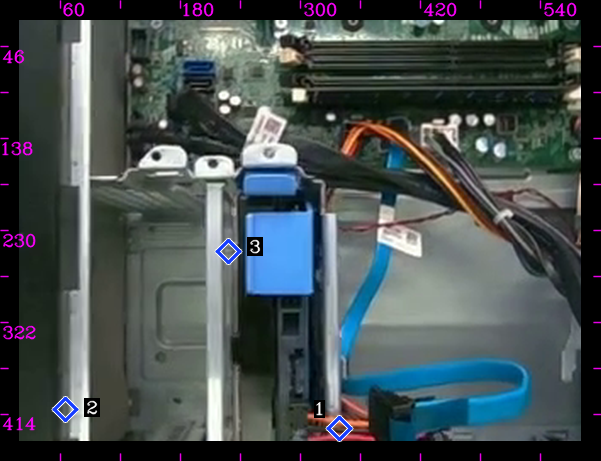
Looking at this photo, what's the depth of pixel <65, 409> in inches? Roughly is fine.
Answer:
About 8 in
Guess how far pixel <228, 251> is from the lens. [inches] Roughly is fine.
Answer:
About 9 in
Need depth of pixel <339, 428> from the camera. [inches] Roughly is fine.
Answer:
About 8 in
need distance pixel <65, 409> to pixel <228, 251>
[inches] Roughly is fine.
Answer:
About 3 in
